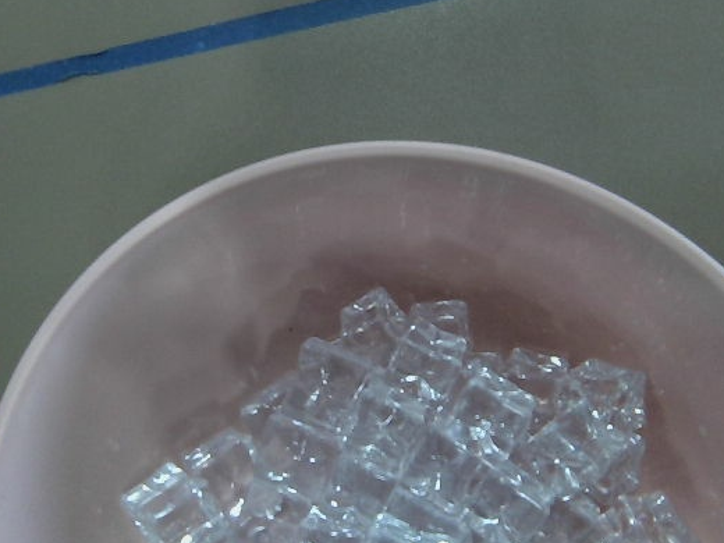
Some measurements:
the surface at (121, 98)-the surface at (524, 350) closer to camera: surface at (524, 350)
the surface at (648, 25) vs the surface at (87, 447) nearer camera: surface at (87, 447)
farther-by the surface at (625, 60) vs the surface at (345, 191) (centimetres): 7
the surface at (231, 99) distance to camera (centimetres): 25
the surface at (625, 60) to the surface at (524, 350) straight line (centimetres): 11
3D dist the surface at (345, 191) to the surface at (648, 25) (centimetres): 14
